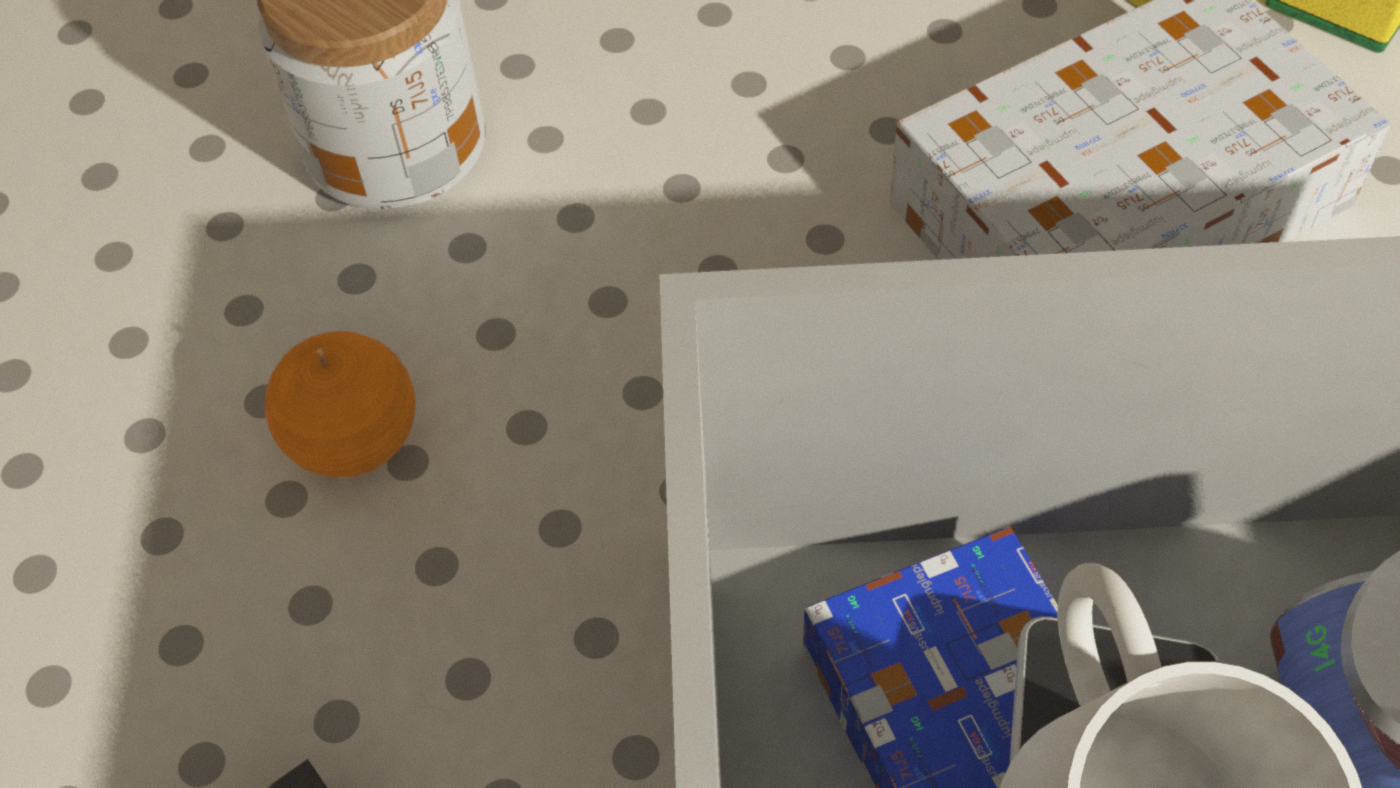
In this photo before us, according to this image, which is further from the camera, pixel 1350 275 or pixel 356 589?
pixel 356 589

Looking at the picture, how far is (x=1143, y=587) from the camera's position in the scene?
2.101 feet

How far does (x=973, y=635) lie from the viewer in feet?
1.95

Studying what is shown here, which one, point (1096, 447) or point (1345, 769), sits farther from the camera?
point (1096, 447)

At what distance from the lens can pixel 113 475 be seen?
68.9 cm

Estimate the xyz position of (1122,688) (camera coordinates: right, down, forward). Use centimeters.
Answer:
(11.1, 7.7, 43.0)

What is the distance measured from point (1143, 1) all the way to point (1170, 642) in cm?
38.5

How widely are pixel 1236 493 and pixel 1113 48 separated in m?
0.22

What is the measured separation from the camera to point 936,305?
0.52m

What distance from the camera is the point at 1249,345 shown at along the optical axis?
550mm

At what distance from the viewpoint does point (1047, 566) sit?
2.122 ft

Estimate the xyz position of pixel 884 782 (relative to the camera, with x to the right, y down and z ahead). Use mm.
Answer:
(65, 137, 577)

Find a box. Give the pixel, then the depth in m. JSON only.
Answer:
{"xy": [1139, 141], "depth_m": 0.698}

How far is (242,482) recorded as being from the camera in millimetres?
685

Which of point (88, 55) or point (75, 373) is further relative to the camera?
point (88, 55)

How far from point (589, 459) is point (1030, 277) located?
235mm

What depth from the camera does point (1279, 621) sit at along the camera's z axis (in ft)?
1.92

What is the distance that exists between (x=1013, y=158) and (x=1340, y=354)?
0.18 m
